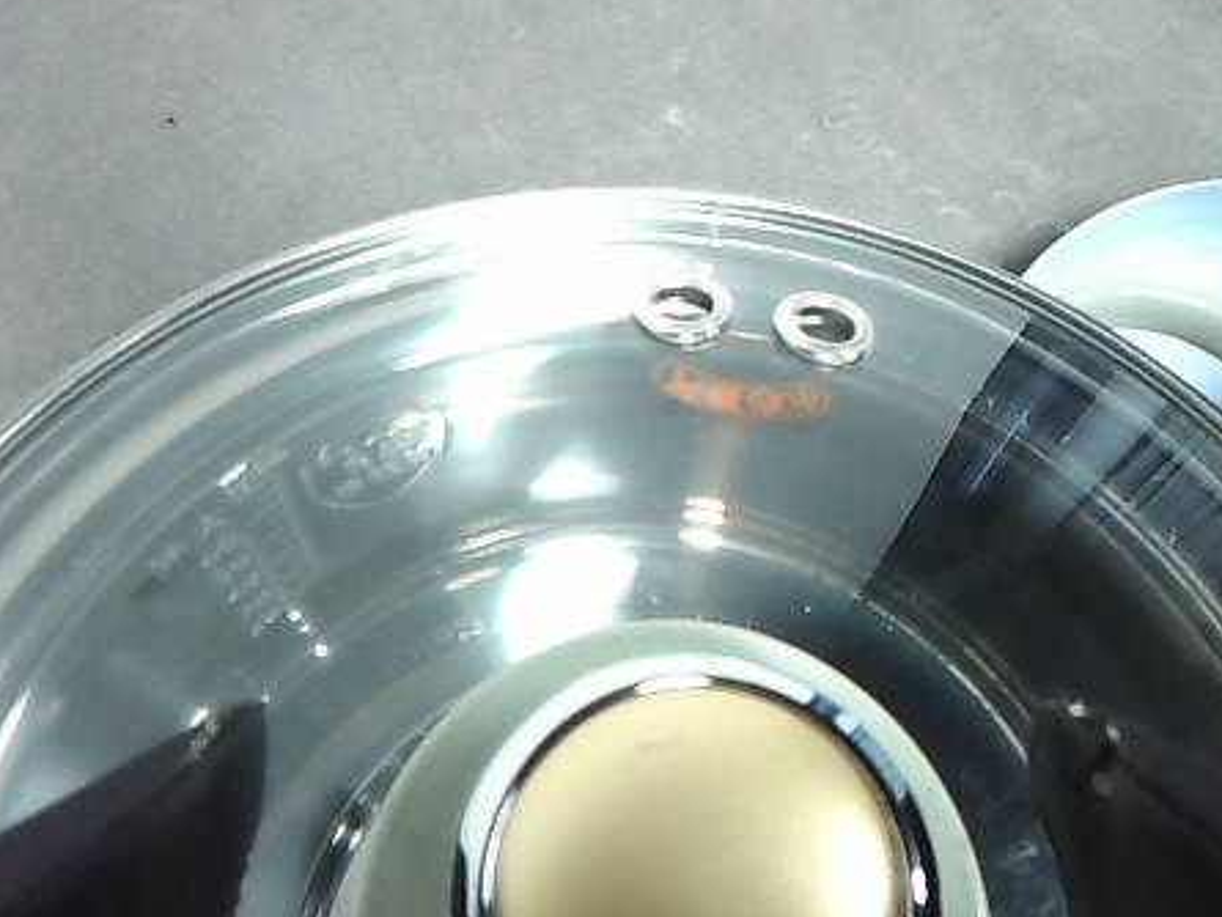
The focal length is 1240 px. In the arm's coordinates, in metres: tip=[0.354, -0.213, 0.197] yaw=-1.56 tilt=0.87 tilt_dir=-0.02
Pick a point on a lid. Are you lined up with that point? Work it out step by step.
Lid: pixel (380, 490)
Spot straight below the gripper: (654, 736)
Gap right in the picture ~ -0.046 m
Gap up in the picture ~ 0.066 m
Picture right, in the arm's axes = (cos(yaw), sin(yaw)) = (cos(-1.56), sin(-1.56)) = (0.011, -1.000)
Picture up, in the arm's axes = (-sin(yaw), cos(yaw)) = (1.000, 0.011)
Move = gap right * picture right + gap up * picture up = -0.046 * (0.011, -1.000) + 0.066 * (1.000, 0.011) = (0.065, 0.047) m
Target = tip + move = (0.354, -0.213) + (0.065, 0.047) = (0.419, -0.166) m
Length of the move = sqrt(0.065**2 + 0.047**2) = 0.080 m
Lined up (within 0.02 m)? 0.080 >= 0.02, so no
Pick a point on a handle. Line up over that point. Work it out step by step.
Handle: pixel (1217, 330)
Spot straight below the gripper: (654, 736)
Gap right in the picture ~ 0.109 m
Gap up in the picture ~ 0.101 m
Picture right, in the arm's axes = (cos(yaw), sin(yaw)) = (cos(-1.56), sin(-1.56)) = (0.011, -1.000)
Picture up, in the arm's axes = (-sin(yaw), cos(yaw)) = (1.000, 0.011)
Move = gap right * picture right + gap up * picture up = 0.109 * (0.011, -1.000) + 0.101 * (1.000, 0.011) = (0.102, -0.108) m
Target = tip + move = (0.354, -0.213) + (0.102, -0.108) = (0.456, -0.321) m
Length of the move = sqrt(0.102**2 + (-0.108)**2) = 0.149 m
Lined up before moving (within 0.02 m)? 0.149 >= 0.02, so no
